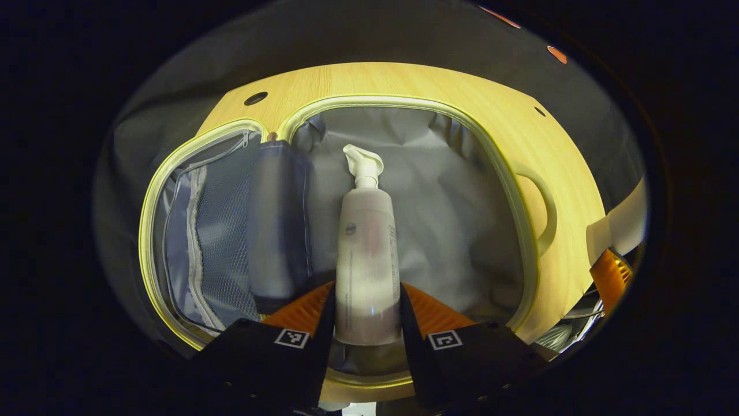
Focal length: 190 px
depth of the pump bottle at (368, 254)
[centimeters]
Around 12.5 centimeters
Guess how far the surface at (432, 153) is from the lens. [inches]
Around 9.5 inches
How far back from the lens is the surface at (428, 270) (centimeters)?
Around 19.1 centimeters
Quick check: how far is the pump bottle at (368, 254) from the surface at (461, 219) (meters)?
Around 0.148 meters
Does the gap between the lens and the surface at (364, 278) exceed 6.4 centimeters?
Yes
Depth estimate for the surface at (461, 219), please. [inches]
Around 8.3 inches
